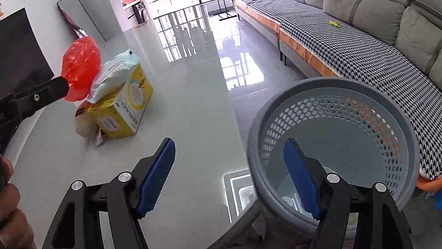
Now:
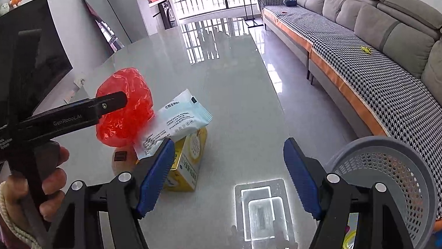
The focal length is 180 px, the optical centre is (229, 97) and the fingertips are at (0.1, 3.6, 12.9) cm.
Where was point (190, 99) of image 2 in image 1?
[128, 53]
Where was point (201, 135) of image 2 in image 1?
[145, 89]
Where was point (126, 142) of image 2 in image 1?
[81, 94]
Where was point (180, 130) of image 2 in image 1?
[116, 72]
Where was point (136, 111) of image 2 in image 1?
[87, 63]
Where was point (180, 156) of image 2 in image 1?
[117, 96]
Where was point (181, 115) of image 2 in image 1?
[118, 62]
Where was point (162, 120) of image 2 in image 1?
[105, 69]
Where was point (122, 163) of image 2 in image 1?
[81, 117]
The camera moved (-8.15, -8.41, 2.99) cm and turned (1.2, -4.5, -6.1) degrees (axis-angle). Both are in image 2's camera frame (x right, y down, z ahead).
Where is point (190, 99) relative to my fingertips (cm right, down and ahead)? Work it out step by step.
In image 1: (128, 53)
Lens distortion: too large to triangulate
Estimated depth ≈ 22.9 cm
Right of the camera = (x - centre x) × depth / focal length = (190 - 229) × 22.9 / 180 = -5.0 cm
Down from the camera = (y - centre y) × depth / focal length = (99 - 97) × 22.9 / 180 = 0.3 cm
From the fingertips = (right, down, depth) - fingertips = (-5.0, 0.3, 22.9) - (0.1, 3.6, 12.9) = (-5.1, -3.3, 10.0) cm
Would closing now pinch that exact spot? no
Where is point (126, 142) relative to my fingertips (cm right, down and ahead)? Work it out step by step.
In image 1: (81, 94)
Lens distortion: too large to triangulate
Estimated depth ≈ 20.0 cm
Right of the camera ≈ -13.4 cm
Down from the camera ≈ 5.7 cm
From the fingertips = (right, down, depth) - fingertips = (-13.4, 5.7, 20.0) - (0.1, 3.6, 12.9) = (-13.5, 2.1, 7.1) cm
Would closing now pinch that exact spot? no
